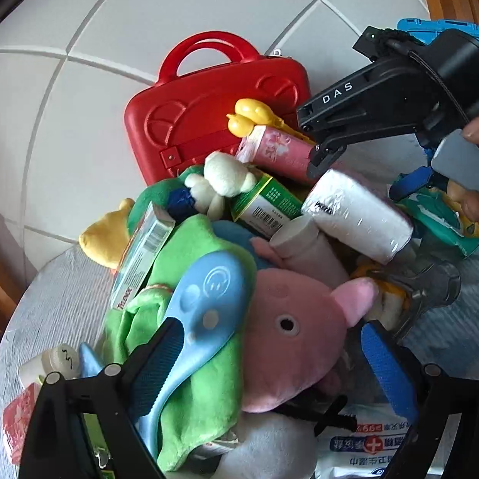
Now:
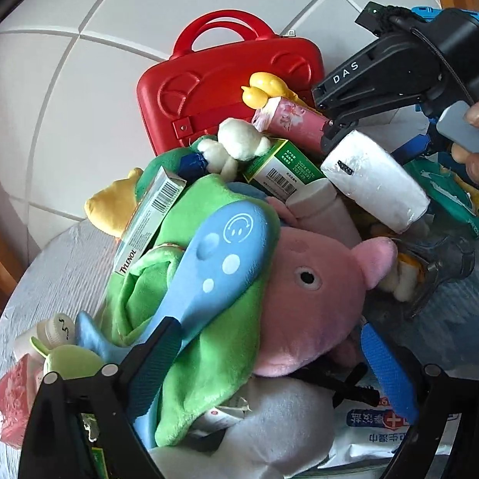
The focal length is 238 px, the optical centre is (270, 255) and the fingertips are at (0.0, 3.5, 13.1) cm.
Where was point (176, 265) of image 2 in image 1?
[164, 310]
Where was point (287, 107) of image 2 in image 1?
[272, 136]
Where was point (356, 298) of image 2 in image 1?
[335, 339]
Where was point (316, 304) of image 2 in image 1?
[296, 349]
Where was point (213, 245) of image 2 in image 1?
[194, 298]
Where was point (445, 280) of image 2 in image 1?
[430, 307]
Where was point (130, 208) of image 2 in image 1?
[123, 242]
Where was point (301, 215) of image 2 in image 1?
[285, 255]
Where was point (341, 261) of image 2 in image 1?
[321, 305]
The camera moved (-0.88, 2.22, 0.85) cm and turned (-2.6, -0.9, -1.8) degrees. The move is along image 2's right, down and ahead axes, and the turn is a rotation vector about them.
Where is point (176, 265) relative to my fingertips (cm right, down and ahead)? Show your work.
Same point in image 1: (164, 310)
Lens distortion: too large to triangulate
Estimated depth ≈ 14.1 cm
Right of the camera ≈ -5.8 cm
Down from the camera ≈ 0.7 cm
Offset = (right, down, depth) - fingertips = (-5.8, 0.7, 14.1) - (0.0, 3.5, 13.1) = (-5.8, -2.8, 1.0) cm
Would the fingertips close on that exact spot? no
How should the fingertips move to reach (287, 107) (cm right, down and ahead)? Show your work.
Same point in image 1: (272, 136)
Lens distortion: too large to triangulate
Estimated depth ≈ 22.4 cm
Right of the camera ≈ 1.9 cm
Down from the camera ≈ -16.3 cm
Offset = (right, down, depth) - fingertips = (1.9, -16.3, 22.4) - (0.0, 3.5, 13.1) = (1.9, -19.8, 9.3) cm
Would the fingertips close on that exact spot? no
